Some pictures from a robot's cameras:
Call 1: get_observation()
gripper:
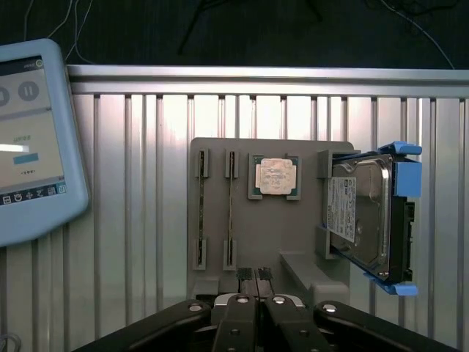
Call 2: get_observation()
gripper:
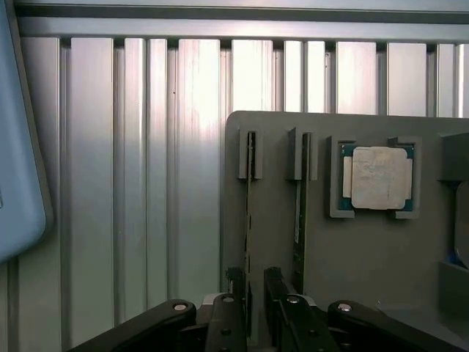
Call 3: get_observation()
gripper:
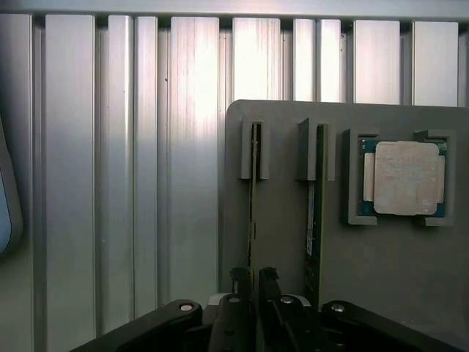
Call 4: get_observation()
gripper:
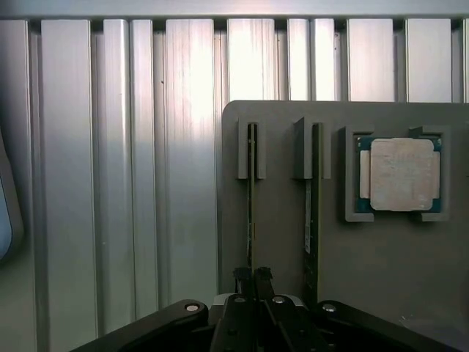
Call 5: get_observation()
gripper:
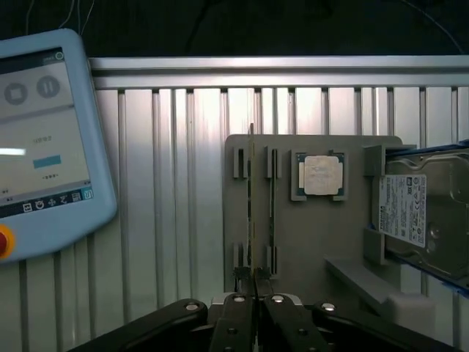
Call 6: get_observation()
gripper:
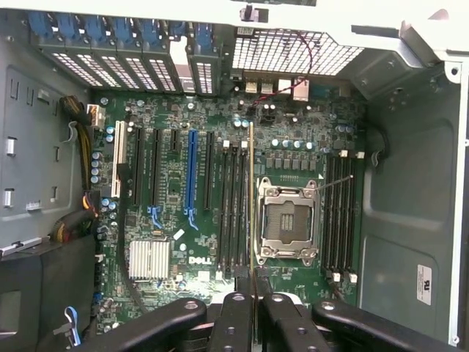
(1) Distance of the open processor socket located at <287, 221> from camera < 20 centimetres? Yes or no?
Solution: no
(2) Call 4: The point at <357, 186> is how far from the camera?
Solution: 17.2 centimetres
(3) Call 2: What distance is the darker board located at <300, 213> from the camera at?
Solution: 19.2 centimetres
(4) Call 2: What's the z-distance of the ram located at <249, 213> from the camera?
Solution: 19.7 centimetres
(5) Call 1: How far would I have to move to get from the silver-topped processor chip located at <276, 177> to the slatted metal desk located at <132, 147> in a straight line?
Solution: 18.5 centimetres
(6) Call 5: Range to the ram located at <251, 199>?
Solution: 33.1 centimetres
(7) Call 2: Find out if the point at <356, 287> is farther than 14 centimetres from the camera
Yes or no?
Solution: yes
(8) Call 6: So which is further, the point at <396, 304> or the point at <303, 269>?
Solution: the point at <303, 269>
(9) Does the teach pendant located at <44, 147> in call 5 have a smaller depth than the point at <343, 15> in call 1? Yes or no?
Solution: yes
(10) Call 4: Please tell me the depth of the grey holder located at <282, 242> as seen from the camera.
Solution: 18.1 centimetres
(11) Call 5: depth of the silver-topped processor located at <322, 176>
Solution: 32.0 centimetres
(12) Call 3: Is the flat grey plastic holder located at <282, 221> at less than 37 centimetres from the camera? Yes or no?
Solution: yes
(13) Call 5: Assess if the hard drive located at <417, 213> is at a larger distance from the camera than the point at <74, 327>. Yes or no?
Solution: no
